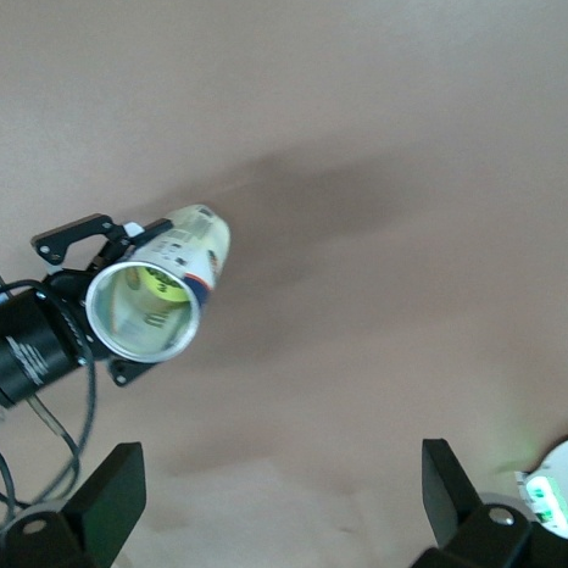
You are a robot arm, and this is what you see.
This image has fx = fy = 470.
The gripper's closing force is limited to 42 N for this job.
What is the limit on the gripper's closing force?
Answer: 42 N
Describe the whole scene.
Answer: A black robotic gripper with cables on the left is next to an open cup-like container with colourful printing, against a plain pale beige surface with soft shadows. Two black fingers reach in from the bottom edge, and a white object with a glowing green area is partly visible at the lower right.
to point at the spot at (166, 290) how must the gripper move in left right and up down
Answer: 111 millimetres left, 22 millimetres up
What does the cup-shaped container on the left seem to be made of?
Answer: Paper or plastic
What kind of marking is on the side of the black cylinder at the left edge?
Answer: Small white printed text
